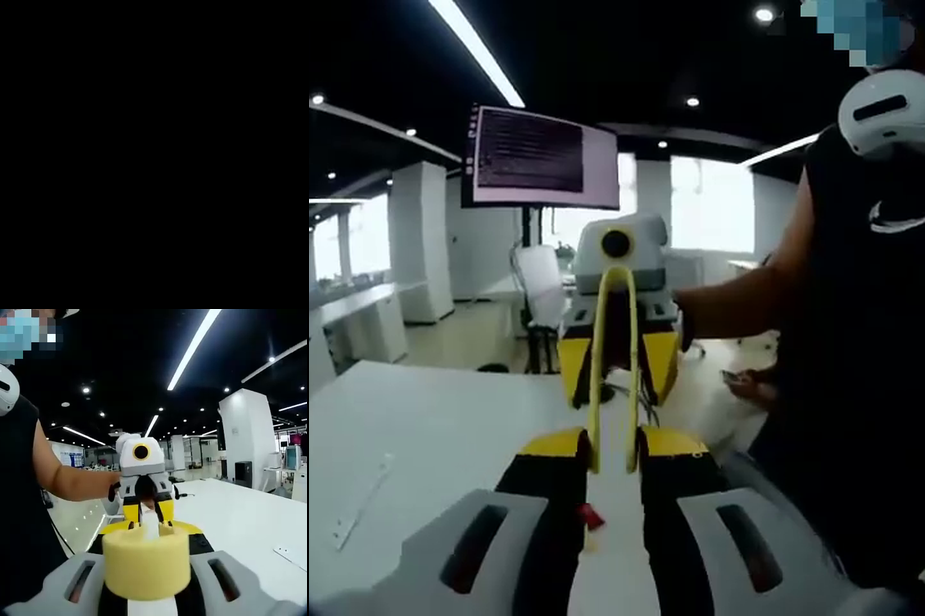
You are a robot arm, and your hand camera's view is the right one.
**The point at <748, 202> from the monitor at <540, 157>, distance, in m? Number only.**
4.71

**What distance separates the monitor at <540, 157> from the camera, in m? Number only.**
0.75

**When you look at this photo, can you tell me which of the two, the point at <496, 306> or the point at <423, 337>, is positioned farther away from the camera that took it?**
point at <496, 306>

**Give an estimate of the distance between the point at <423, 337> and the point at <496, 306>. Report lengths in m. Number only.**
1.63

